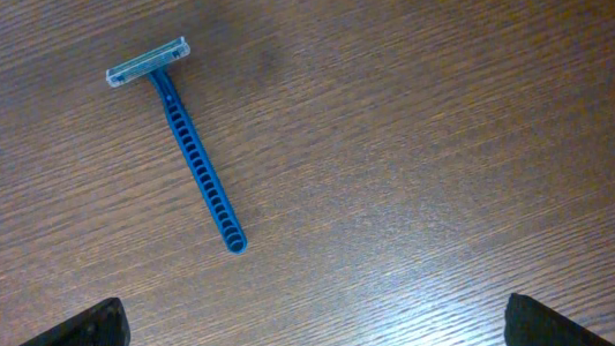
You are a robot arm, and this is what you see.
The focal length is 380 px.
[INFO] range the surface at (299, 243) to the surface at (219, 278) (cm): 4.9
[INFO] sensor-to-surface at (74, 321) distance (cm): 8.0
[INFO] estimated depth of the surface at (219, 278) (cm): 21.1
[INFO] the surface at (550, 104) distance from the surface at (314, 248) (cm): 15.9
[INFO] the surface at (0, 321) z-depth (cm): 20.8
[INFO] sensor-to-surface at (550, 104) distance (cm): 21.4
